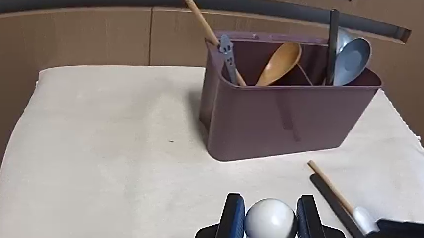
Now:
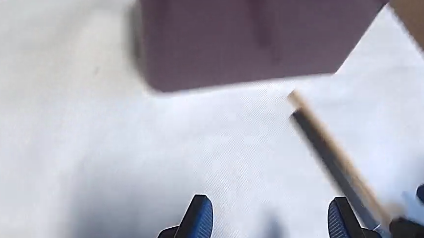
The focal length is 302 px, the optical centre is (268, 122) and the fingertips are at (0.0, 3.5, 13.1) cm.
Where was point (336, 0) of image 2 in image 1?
[339, 97]
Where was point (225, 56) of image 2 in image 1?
[265, 137]
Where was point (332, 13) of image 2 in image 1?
[336, 106]
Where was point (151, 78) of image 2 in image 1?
[212, 151]
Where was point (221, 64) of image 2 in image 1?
[262, 142]
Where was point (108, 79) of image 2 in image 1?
[181, 150]
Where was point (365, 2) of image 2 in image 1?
[360, 96]
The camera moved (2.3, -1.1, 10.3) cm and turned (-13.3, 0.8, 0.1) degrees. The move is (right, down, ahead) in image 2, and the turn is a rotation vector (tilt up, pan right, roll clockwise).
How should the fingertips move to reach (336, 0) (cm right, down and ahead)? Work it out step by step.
Same point in image 1: (339, 97)
Lens distortion: too large to triangulate
Depth ≈ 18.7 cm
Right of the camera ≈ 4.6 cm
Down from the camera ≈ -8.2 cm
From the fingertips = (right, down, depth) - fingertips = (4.6, -8.2, 18.7) - (0.0, 3.5, 13.1) = (4.6, -11.7, 5.6) cm
If I closed now, would that point be between the fingertips? no
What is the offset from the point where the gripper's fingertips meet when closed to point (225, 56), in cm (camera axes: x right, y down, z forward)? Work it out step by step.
Same point in image 1: (265, 137)
Lens distortion: small
Without the rotation = (265, 137) rotated by (13.3, -0.8, -0.1) degrees = (261, 66)
Shift in x = 261 - 225 = 36 px
Pixels from centre = 261 - 268 = -7 px
Depth = (focal length × move right - pixels from centre × move ahead) / shift = (302 × 2.3 - (-7) × 10.3) / 36 = (694.6 - (-72.1)) / 36 = 766.7 / 36 = 21.3 cm
Right of the camera ≈ -3.1 cm
Down from the camera ≈ -4.8 cm
From the fingertips = (right, down, depth) - fingertips = (-3.1, -4.8, 21.3) - (0.0, 3.5, 13.1) = (-3.1, -8.3, 8.2) cm
If I closed now, would that point be between the fingertips? no
